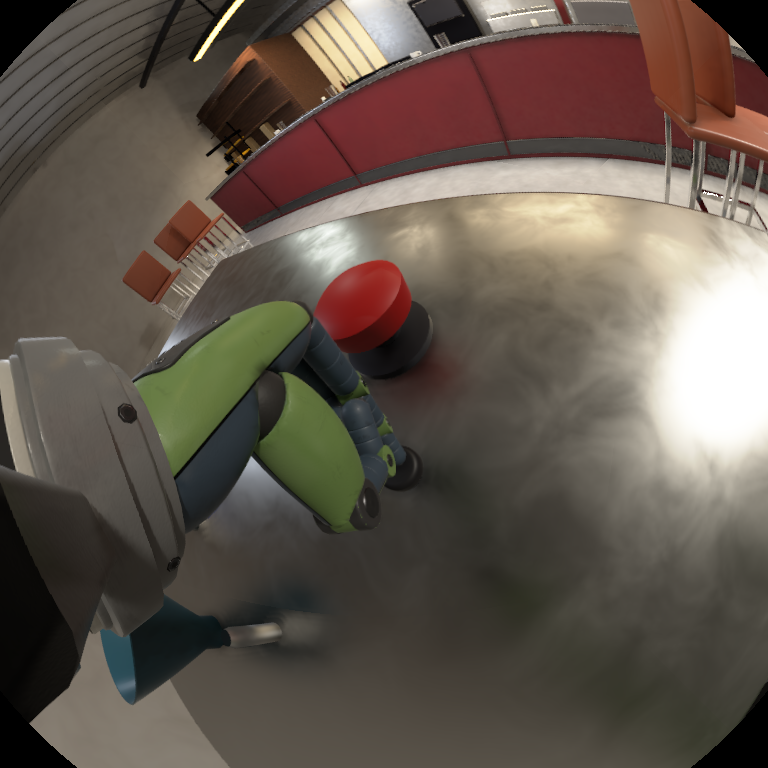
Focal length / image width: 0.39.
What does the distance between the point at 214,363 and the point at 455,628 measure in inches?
8.03

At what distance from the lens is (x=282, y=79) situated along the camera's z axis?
2.822 meters

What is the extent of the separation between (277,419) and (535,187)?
7.050 ft

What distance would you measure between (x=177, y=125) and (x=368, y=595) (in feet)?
26.768

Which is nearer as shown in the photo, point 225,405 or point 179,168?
point 225,405

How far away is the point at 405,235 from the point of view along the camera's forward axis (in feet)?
1.212

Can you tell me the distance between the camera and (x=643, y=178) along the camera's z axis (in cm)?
105.1

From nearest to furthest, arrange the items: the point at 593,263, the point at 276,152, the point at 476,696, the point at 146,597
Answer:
1. the point at 146,597
2. the point at 476,696
3. the point at 593,263
4. the point at 276,152

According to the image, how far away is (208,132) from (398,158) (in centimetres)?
592.3

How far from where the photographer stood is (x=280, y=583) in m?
0.220

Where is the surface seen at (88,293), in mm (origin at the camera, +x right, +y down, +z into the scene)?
(-5687, -1742, 3466)

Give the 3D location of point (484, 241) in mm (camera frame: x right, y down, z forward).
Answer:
(112, -159, 292)

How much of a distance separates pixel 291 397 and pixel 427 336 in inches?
7.70

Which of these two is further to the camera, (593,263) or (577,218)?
(577,218)

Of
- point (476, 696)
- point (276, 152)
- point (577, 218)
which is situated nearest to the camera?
point (476, 696)

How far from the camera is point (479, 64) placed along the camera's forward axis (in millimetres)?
1081

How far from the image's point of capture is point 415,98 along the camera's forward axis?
154.2cm

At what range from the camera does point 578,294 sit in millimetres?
209

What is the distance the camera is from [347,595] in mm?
189

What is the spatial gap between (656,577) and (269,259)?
771 mm

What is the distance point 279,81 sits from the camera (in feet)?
9.291

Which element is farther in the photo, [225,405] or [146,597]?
[225,405]

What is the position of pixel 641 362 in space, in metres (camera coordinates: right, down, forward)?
(0.189, -0.016, 0.159)
